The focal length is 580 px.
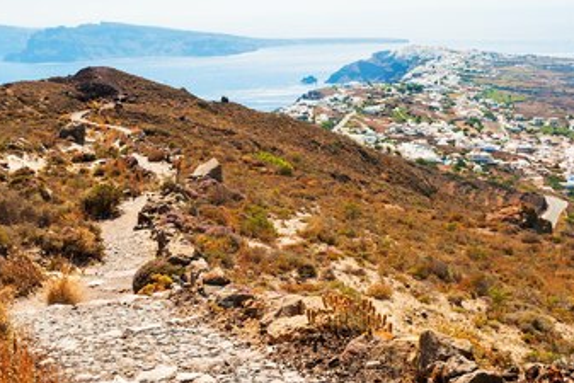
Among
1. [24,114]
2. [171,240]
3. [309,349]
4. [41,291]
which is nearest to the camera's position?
[309,349]

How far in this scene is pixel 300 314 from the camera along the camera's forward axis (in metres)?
9.52

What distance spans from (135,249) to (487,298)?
409 inches

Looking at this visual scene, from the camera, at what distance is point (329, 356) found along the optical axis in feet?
26.5

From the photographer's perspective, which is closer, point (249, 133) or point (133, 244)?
point (133, 244)

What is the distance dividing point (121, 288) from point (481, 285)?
10612mm

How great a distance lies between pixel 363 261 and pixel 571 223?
4941 cm

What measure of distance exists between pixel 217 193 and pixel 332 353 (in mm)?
16002

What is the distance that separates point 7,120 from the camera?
140ft

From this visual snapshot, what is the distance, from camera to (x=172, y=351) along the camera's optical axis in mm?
8685

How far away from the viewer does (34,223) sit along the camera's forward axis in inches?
694

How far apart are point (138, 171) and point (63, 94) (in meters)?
32.1

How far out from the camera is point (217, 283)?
1194 centimetres

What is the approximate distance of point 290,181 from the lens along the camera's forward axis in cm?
3262

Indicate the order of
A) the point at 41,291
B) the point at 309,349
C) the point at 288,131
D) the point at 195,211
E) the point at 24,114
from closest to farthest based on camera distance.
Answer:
the point at 309,349 → the point at 41,291 → the point at 195,211 → the point at 24,114 → the point at 288,131

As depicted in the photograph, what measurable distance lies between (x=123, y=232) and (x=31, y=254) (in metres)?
3.93

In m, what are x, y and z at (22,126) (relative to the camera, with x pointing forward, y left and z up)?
(39.67, 18.13, 4.46)

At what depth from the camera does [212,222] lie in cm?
1880

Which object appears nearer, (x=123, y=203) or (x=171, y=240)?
(x=171, y=240)

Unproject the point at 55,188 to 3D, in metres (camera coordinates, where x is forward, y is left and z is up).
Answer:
(23.96, 9.59, 0.15)

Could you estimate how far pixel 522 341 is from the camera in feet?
44.3

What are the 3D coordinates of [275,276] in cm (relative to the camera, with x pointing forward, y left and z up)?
(1487, 30, -218)

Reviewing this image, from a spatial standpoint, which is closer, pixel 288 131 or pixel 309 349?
pixel 309 349
